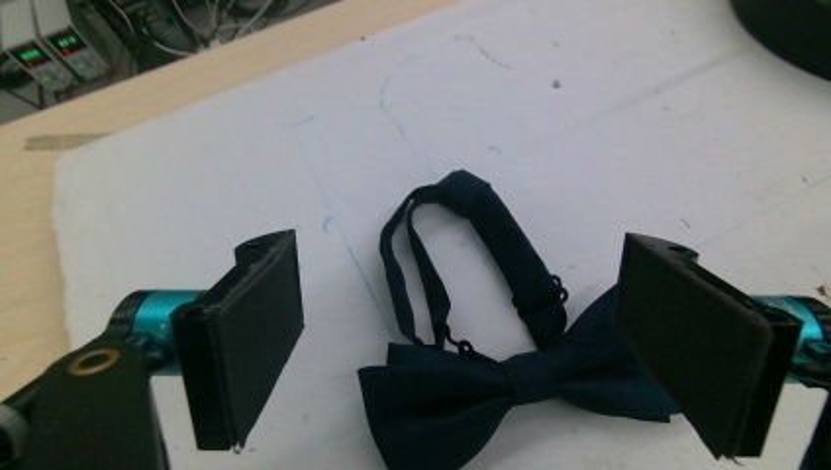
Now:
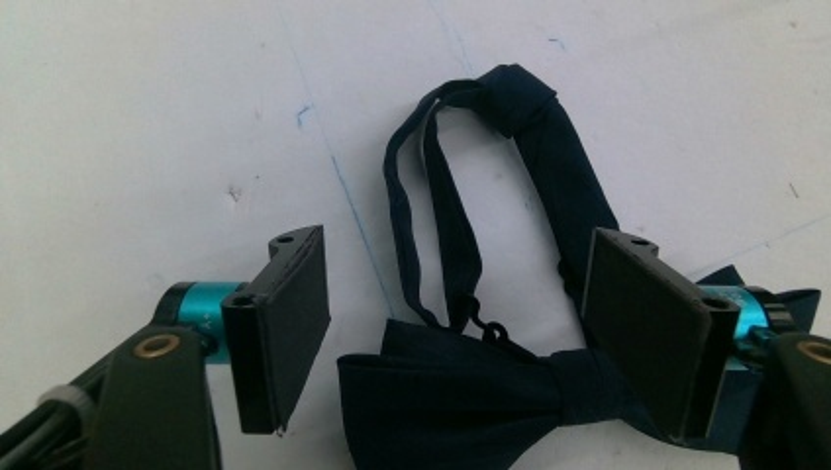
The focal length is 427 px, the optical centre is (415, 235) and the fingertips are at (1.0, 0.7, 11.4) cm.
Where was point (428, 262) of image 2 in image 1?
[419, 310]
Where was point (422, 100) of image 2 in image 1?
[403, 202]
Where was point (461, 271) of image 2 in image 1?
[437, 309]
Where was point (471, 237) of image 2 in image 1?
[440, 284]
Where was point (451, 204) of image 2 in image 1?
[426, 265]
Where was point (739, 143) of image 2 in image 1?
[639, 196]
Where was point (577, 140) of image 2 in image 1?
[507, 212]
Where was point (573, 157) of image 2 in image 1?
[507, 224]
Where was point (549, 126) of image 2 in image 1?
[488, 206]
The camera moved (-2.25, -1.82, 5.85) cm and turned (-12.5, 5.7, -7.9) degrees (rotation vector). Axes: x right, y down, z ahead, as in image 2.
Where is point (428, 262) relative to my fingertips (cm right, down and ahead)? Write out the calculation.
In image 1: (419, 310)
Lens distortion: small
With the camera's turn undone = (419, 310) rotated by (12.5, -5.7, 7.9) degrees = (373, 213)
Parallax in x = 373 − 428 = -55 px
Pixels from centre = 373 − 415 = -42 px
Depth = (focal length × move right − pixels from centre × move ahead) / parallax = (427 × (-2.25) − (-42) × 5.85) / (-55) = (-960.75 − (-245.7)) / (-55) = -715.05 / (-55) = 13.0 cm
Right of the camera = (x − centre x) × depth / focal length = (428 − 415) × 13.0 / 427 = 0.4 cm
Down from the camera = (y − centre y) × depth / focal length = (262 − 235) × 13.0 / 427 = 0.8 cm
From the fingertips = (right, down, depth) − fingertips = (0.4, 0.8, 13.0) − (1.0, 0.7, 11.4) = (-0.6, 0.1, 1.6) cm
Would the fingertips close on that exact spot? no
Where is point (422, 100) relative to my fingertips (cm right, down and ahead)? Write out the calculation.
In image 1: (403, 202)
Lens distortion: small
With the camera's turn undone = (403, 202) rotated by (12.5, -5.7, 7.9) degrees = (370, 100)
Parallax in x = 370 − 422 = -52 px
Pixels from centre = 370 − 415 = -45 px
Depth = (focal length × move right − pixels from centre × move ahead) / parallax = (427 × (-2.25) − (-45) × 5.85) / (-52) = (-960.75 − (-263.25)) / (-52) = -697.5 / (-52) = 13.4 cm
Right of the camera = (x − centre x) × depth / focal length = (422 − 415) × 13.4 / 427 = 0.2 cm
Down from the camera = (y − centre y) × depth / focal length = (100 − 235) × 13.4 / 427 = -4.2 cm
From the fingertips = (right, down, depth) − fingertips = (0.2, -4.2, 13.4) − (1.0, 0.7, 11.4) = (-0.8, -4.9, 2.0) cm
Would the fingertips close on that exact spot? no
